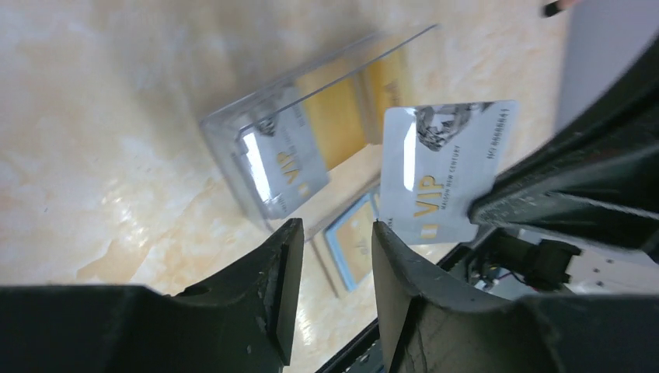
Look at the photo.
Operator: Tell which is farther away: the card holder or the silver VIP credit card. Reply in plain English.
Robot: In terms of distance to the camera, between the card holder and the silver VIP credit card the larger belongs to the card holder.
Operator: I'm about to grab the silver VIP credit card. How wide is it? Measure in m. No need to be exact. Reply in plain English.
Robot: The breadth of the silver VIP credit card is about 0.05 m.
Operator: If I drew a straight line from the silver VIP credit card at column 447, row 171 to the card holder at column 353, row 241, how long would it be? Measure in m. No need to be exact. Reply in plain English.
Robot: The silver VIP credit card and the card holder are 0.22 m apart.
